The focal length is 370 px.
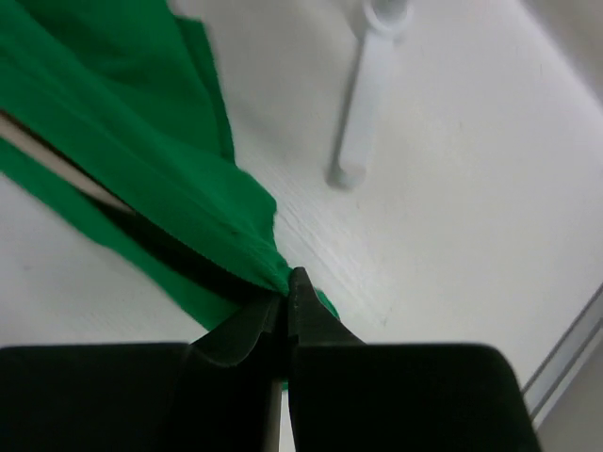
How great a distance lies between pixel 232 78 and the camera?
36.2 cm

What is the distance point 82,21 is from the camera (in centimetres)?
30.3

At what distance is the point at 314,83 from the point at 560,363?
17.12 inches

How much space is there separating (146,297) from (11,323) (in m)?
0.111

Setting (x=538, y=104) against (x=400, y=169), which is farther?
(x=538, y=104)

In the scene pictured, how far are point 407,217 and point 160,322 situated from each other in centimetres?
26.7

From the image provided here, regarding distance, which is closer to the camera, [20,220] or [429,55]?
[20,220]

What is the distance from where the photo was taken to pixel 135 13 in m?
0.319

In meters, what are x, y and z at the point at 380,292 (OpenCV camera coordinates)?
(0.080, 0.066, 0.387)

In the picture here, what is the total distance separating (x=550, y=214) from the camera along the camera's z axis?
43.6 centimetres

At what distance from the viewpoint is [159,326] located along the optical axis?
13.46 inches

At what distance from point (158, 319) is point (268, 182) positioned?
16.5 cm

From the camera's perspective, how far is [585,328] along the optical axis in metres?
0.450

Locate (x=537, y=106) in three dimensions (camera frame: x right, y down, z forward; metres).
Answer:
(0.278, -0.145, 0.437)

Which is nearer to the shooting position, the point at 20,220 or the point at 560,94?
the point at 20,220

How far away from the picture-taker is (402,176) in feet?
1.301

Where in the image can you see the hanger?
(57, 160)

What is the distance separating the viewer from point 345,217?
382 mm
